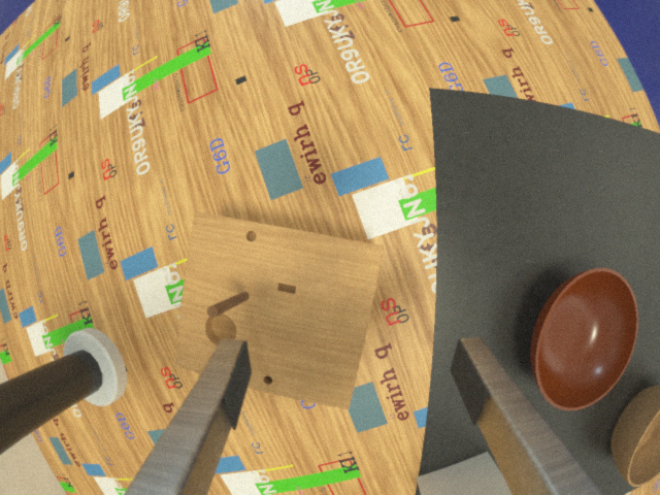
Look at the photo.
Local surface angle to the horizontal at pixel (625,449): 82 deg
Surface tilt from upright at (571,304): 86 deg
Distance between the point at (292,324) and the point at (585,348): 30.1 centimeters
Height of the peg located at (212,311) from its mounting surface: 5.4 centimeters
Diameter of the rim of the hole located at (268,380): 0.6 centimeters
